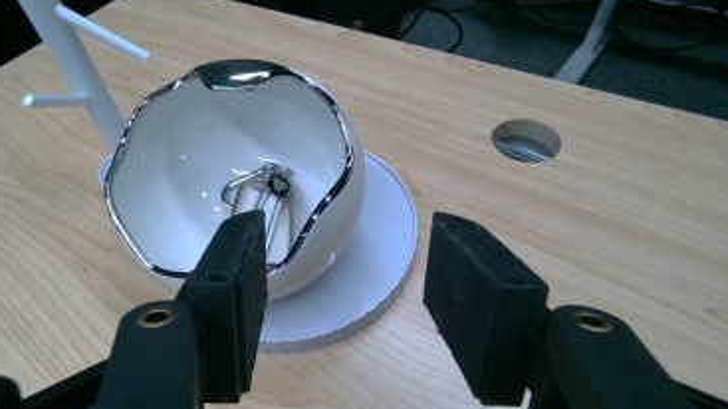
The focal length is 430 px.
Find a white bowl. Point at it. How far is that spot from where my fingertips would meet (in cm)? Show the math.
Where the fingertips would meet: at (346, 257), depth ≈ 11.2 cm
White bowl: at (244, 116), depth ≈ 27.1 cm
Forward = object depth - fingertip depth = 27.1 - 11.2 = 15.9 cm
Right of the fingertips ≈ -5.1 cm
Down from the fingertips ≈ -7.9 cm
Total distance = √(forward² + right² + down²) = √(15.9² + (-5.1)² + (-7.9)²) = 18.5 cm
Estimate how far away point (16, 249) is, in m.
0.325
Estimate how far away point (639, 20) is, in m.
1.477
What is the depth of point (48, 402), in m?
0.063
